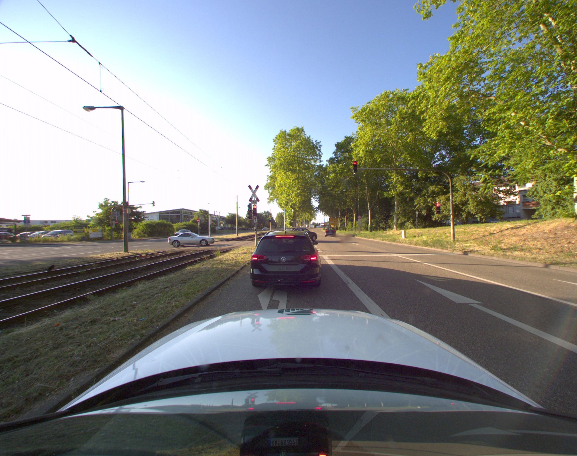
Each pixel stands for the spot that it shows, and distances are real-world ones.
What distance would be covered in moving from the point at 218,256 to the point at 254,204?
5.52 meters

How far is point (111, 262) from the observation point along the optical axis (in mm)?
11302

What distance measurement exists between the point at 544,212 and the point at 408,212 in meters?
22.2

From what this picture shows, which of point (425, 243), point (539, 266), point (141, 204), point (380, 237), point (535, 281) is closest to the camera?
point (535, 281)

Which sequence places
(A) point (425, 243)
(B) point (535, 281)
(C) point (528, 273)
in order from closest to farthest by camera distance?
(B) point (535, 281) → (C) point (528, 273) → (A) point (425, 243)

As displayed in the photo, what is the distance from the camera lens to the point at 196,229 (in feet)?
216

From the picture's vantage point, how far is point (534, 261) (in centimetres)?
843

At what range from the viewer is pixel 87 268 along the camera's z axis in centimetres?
986

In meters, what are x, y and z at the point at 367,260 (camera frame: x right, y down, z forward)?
(3.35, 1.50, 9.66)

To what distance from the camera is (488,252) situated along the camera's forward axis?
10.7 metres

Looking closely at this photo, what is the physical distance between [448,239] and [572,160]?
7.26 m

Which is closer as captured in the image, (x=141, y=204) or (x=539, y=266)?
(x=539, y=266)

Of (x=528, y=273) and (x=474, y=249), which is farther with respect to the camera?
(x=474, y=249)

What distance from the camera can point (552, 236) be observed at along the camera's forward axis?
10.9m

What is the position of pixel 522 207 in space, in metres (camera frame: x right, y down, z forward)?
(43.40, -3.57, 40.72)

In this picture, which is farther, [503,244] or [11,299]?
[503,244]

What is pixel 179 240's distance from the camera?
19.3 meters

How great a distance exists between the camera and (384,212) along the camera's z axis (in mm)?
49849

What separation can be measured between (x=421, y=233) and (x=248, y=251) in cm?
1858

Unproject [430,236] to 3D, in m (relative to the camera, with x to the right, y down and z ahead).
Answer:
(12.19, 0.86, 19.05)

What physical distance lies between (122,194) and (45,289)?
1050 cm

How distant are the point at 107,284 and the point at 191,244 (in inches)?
526

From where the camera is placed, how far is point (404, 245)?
713 inches
